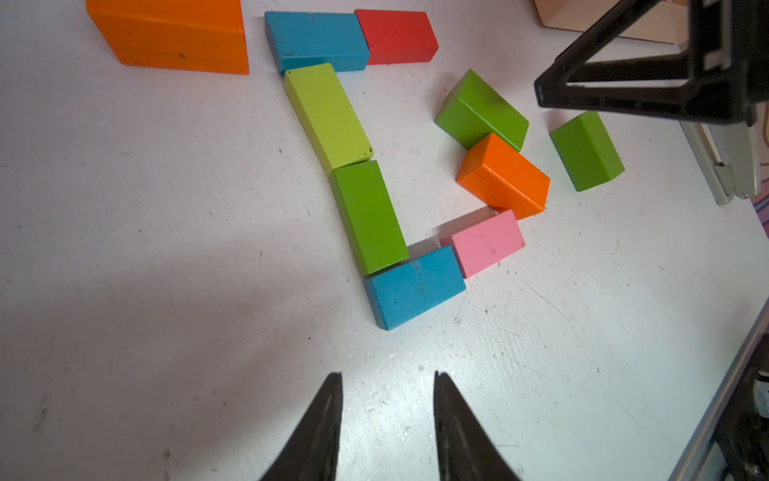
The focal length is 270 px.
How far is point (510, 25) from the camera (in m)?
0.267
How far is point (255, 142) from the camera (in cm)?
15.4
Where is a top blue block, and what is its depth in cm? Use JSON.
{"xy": [311, 39], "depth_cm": 16.3}
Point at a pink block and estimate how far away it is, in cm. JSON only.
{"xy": [492, 239], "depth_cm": 18.7}
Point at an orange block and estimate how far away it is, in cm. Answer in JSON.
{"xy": [164, 34], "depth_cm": 12.6}
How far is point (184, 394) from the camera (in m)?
0.122
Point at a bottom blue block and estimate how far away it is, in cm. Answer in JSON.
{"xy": [404, 291], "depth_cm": 15.6}
